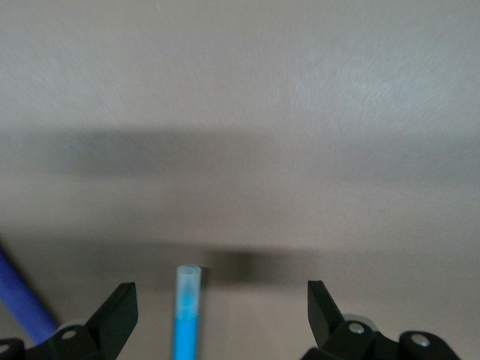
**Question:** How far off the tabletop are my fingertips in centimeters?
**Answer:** 3cm

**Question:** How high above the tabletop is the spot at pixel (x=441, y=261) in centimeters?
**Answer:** 0cm

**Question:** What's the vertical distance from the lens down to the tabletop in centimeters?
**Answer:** 18cm

